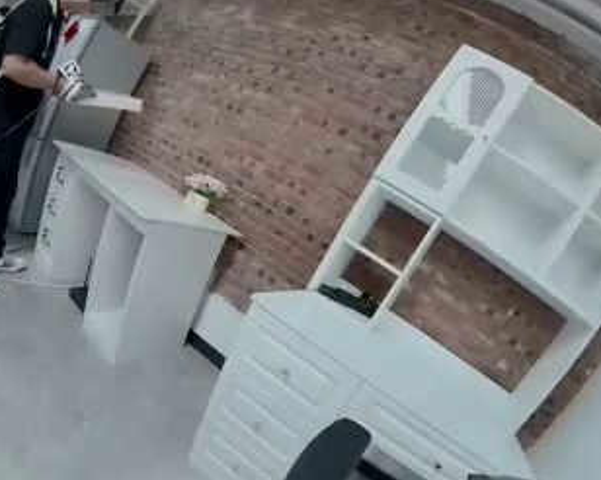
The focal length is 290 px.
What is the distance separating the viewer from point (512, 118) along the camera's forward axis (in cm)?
105.1

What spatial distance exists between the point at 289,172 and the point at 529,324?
1.352 metres

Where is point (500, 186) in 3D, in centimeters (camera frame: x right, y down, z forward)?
(77.9, -26.2, 105.4)

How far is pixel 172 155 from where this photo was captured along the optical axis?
6.328 feet

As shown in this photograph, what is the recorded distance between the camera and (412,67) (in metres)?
1.369

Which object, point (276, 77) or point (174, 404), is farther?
point (276, 77)

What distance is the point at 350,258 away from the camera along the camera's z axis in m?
1.328

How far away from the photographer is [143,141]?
2.081 metres

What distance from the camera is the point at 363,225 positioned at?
47.95 inches

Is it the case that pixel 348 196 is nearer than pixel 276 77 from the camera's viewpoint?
Yes

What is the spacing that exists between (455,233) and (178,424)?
1.383 m

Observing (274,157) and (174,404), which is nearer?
(174,404)

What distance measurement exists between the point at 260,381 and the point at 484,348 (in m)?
0.972

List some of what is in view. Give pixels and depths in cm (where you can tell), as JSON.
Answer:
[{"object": "desk", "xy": [383, 397], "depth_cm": 63.7}, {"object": "person", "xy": [12, 121]}]

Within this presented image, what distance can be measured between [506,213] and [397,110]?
2.293 feet

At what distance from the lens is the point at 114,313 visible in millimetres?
1447

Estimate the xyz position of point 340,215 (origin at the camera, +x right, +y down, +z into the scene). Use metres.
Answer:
(0.184, -0.118, 1.423)

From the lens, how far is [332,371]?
0.702 meters
